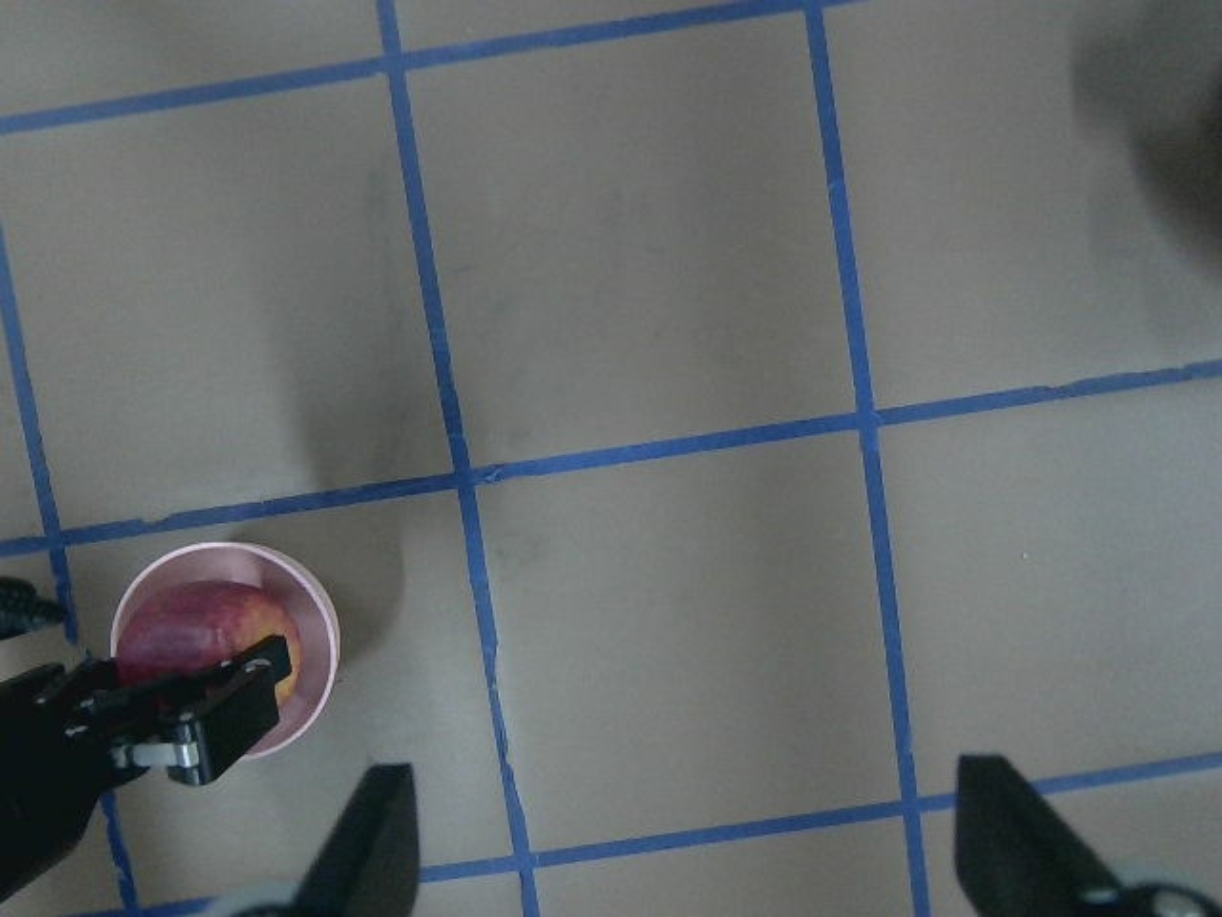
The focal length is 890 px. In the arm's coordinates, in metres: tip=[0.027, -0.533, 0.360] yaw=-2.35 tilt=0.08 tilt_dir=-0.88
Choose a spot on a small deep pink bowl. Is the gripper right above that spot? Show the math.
Small deep pink bowl: at (235, 562)
Going straight down, the gripper lands at: (636, 546)
Offset right in the image: about -0.218 m
Offset up in the image: about 0.000 m
Image right, in the arm's axes = (cos(yaw), sin(yaw)) = (cos(-2.35), sin(-2.35)) = (-0.703, -0.711)
Image up, in the arm's axes = (-sin(yaw), cos(yaw)) = (0.711, -0.703)
Move = offset right * image right + offset up * image up = -0.218 * (-0.703, -0.711) + 0.000 * (0.711, -0.703) = (0.153, 0.155) m
Target = tip + move = (0.027, -0.533) + (0.153, 0.155) = (0.180, -0.378) m
Length of the move = sqrt(0.153^2 + 0.155^2) = 0.218 m
Lined up (within 0.02 m)? 0.218 >= 0.02, so no
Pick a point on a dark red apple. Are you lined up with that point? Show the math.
Dark red apple: at (193, 625)
Going straight down, the gripper lands at: (636, 546)
Offset right in the image: about -0.218 m
Offset up in the image: about -0.024 m
Image right, in the arm's axes = (cos(yaw), sin(yaw)) = (cos(-2.35), sin(-2.35)) = (-0.703, -0.711)
Image up, in the arm's axes = (-sin(yaw), cos(yaw)) = (0.711, -0.703)
Move = offset right * image right + offset up * image up = -0.218 * (-0.703, -0.711) + (-0.024) * (0.711, -0.703) = (0.136, 0.172) m
Target = tip + move = (0.027, -0.533) + (0.136, 0.172) = (0.163, -0.361) m
Length of the move = sqrt(0.136^2 + 0.172^2) = 0.219 m
Lined up (within 0.02 m)? 0.219 >= 0.02, so no
